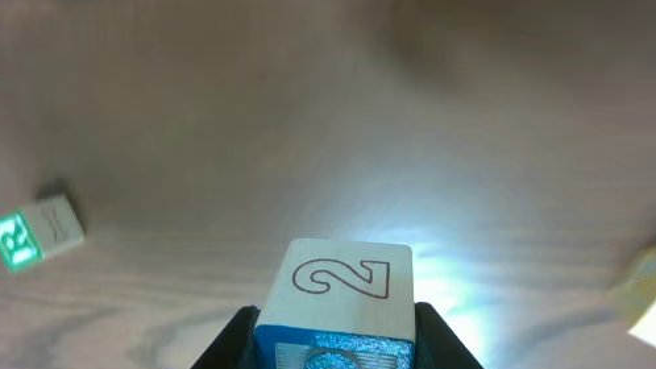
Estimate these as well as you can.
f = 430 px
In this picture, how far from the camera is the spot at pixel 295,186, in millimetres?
221 mm
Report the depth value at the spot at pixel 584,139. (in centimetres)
18.3 cm
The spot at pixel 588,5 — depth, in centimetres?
17.3 cm
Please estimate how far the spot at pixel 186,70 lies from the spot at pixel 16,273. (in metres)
0.189 m
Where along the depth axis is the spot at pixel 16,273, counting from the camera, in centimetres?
28.2 cm
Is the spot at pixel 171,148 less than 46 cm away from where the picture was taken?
yes
